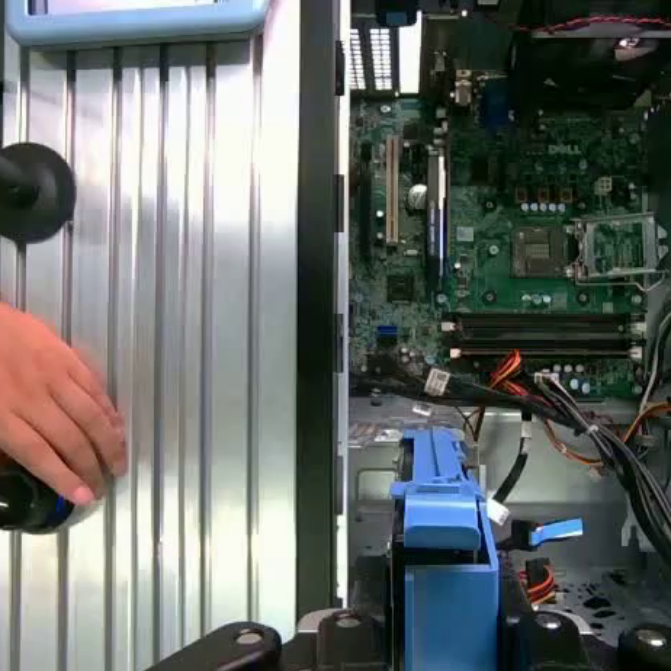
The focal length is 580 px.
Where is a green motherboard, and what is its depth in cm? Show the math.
Pixel: (546, 217)
Opposite edges: (490, 368), (503, 126)
Apparent size = sqrt((503 - 490)^2 + (368 - 126)^2) = 242 px
Real size: about 19.6 cm
Distance = focal length * real size / apparent size = 580 * 19.6 / 242 = 47.0 cm
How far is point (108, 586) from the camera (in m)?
0.476
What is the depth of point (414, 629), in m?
0.127
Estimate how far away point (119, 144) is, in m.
0.484
